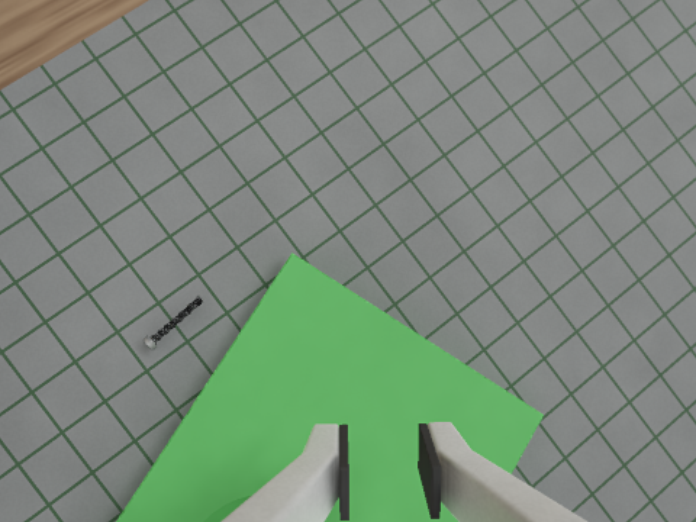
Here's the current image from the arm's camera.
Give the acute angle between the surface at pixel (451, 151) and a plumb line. 90°
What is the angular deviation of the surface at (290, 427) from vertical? 90°
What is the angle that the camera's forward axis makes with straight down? 12°
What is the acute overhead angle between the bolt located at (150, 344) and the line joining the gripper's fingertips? 42°
